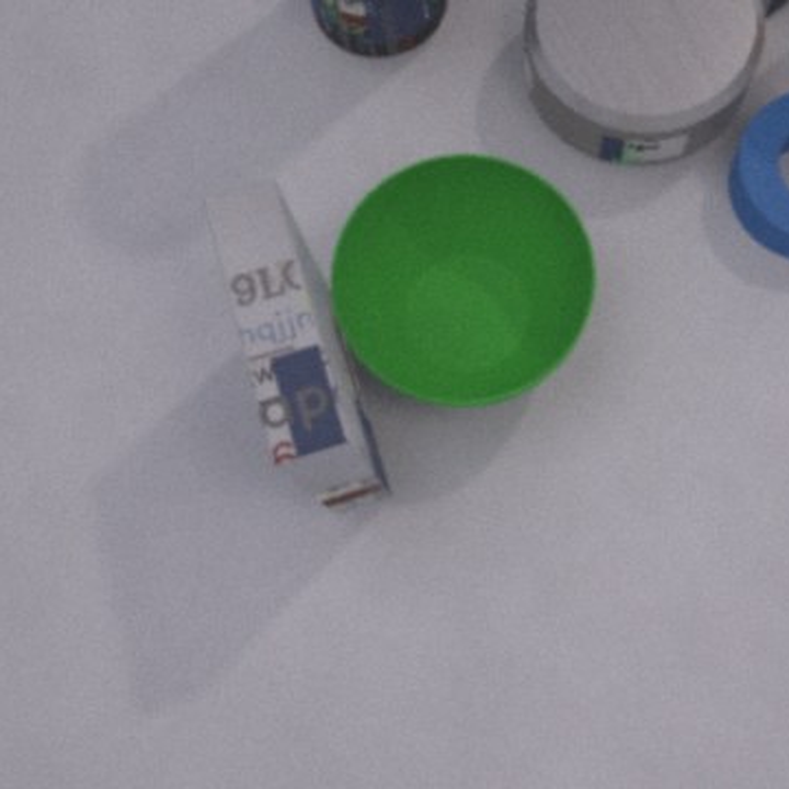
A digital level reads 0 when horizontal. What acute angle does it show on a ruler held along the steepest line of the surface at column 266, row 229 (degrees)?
0
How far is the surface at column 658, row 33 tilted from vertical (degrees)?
90
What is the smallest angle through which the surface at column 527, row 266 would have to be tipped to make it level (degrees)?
45
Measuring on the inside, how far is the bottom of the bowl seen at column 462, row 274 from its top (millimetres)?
37
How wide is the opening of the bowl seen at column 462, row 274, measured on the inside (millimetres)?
84
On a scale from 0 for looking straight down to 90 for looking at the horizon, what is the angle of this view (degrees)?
15
